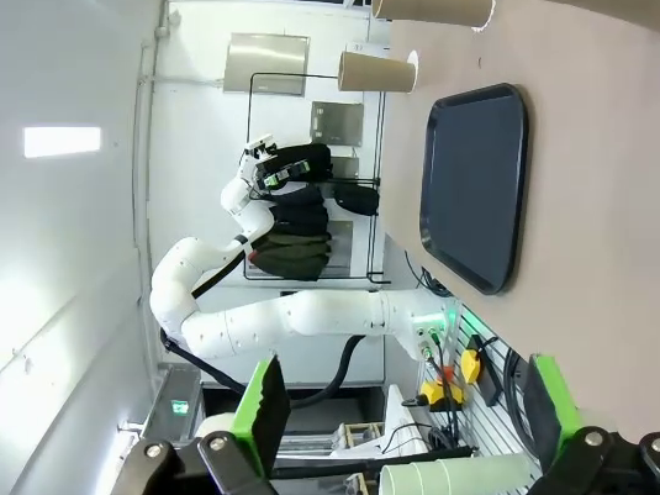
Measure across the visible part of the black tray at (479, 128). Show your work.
Real size: about 26.8 cm
Opposite edges: (465, 279), (481, 89)
Size in pixels = sqrt((481 - 465)^2 + (279 - 89)^2) = 191 px
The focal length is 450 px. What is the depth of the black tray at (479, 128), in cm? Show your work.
Distance = focal length * real size / size in pixels = 450 * 26.8 / 191 = 63.1 cm
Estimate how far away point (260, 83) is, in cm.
406.4
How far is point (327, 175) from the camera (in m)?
4.257
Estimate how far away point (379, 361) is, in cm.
471.1
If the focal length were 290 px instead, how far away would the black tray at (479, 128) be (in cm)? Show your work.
Distance = focal length * real size / size in pixels = 290 * 26.8 / 191 = 40.7 cm
